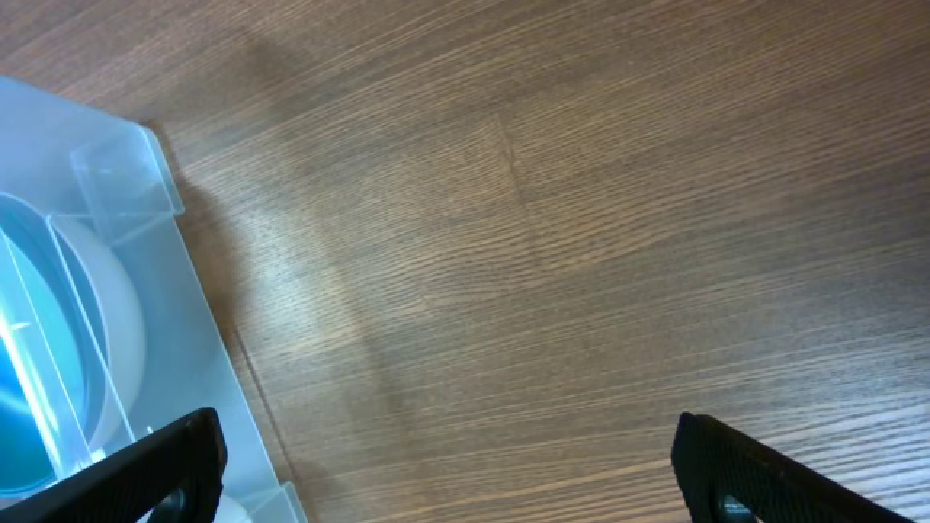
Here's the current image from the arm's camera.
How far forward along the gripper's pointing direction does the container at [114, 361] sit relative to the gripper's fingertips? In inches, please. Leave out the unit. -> 4.8
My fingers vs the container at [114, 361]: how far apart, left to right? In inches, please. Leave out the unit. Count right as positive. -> -7.0
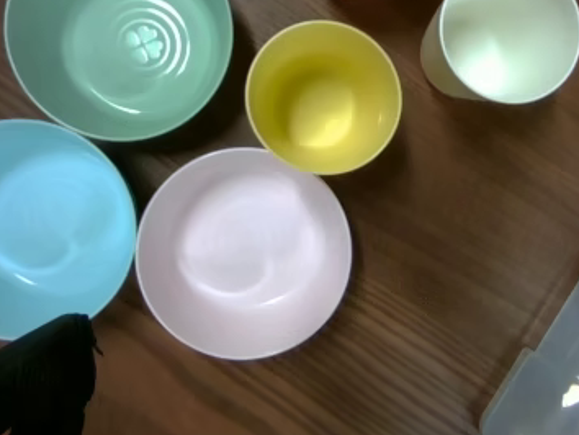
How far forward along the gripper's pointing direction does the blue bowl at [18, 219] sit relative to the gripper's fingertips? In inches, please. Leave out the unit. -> 8.0
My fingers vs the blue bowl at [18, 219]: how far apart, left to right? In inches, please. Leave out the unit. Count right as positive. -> -8.1
